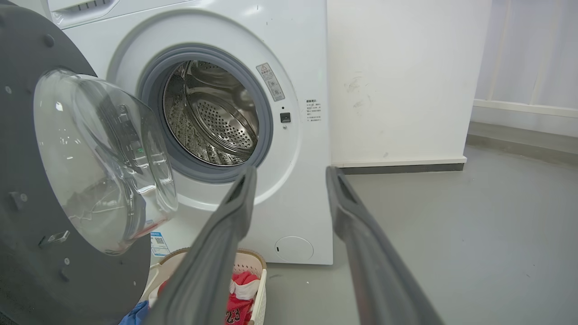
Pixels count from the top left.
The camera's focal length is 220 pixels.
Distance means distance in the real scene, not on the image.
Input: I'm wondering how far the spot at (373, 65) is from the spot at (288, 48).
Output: 66.7 cm
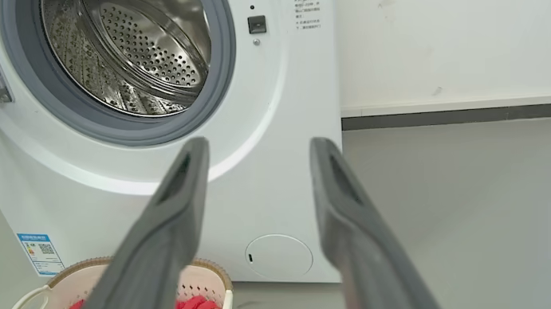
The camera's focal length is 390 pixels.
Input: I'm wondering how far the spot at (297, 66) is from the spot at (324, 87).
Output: 4.5 cm
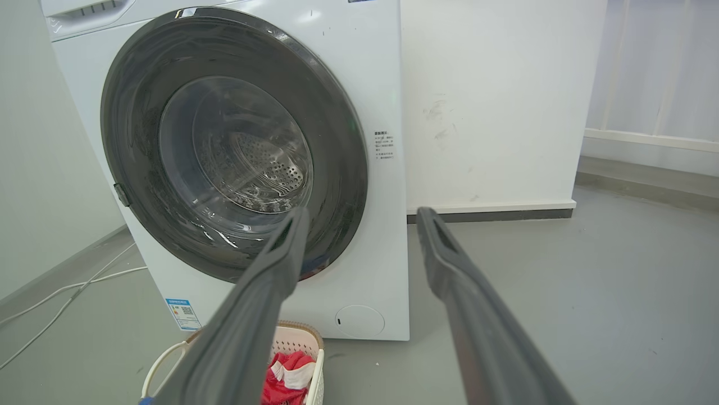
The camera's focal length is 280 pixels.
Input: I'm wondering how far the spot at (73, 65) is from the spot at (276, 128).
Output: 36.4 cm
